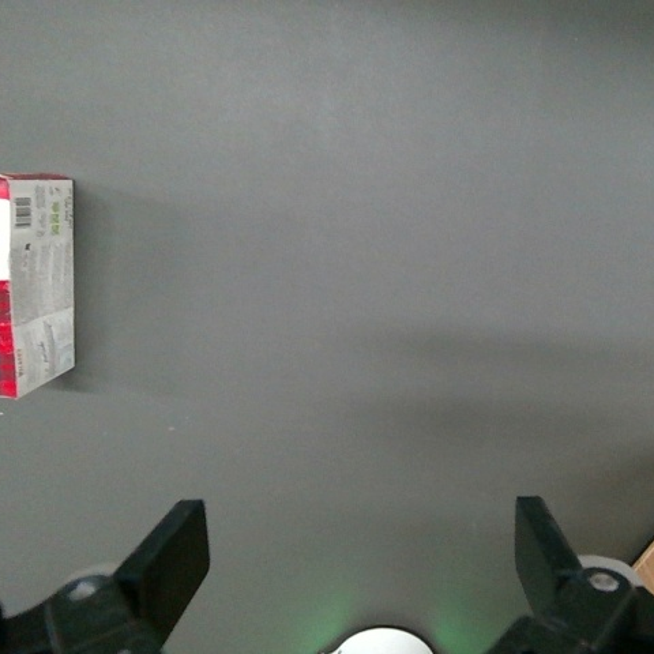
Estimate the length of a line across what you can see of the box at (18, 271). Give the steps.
Real size: about 21.3 cm
Edges: (18, 174), (20, 395)
Apparent size = sqrt((20 - 18)^2 + (395 - 174)^2) = 221 px
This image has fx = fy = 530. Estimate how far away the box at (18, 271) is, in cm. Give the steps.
Distance = focal length * real size / apparent size = 530 * 21.3 / 221 = 51.1 cm
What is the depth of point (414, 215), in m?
0.567
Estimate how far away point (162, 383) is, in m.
0.620
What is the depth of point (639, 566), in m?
0.662
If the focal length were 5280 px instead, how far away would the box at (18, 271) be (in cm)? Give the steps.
Distance = focal length * real size / apparent size = 5280 * 21.3 / 221 = 508.9 cm
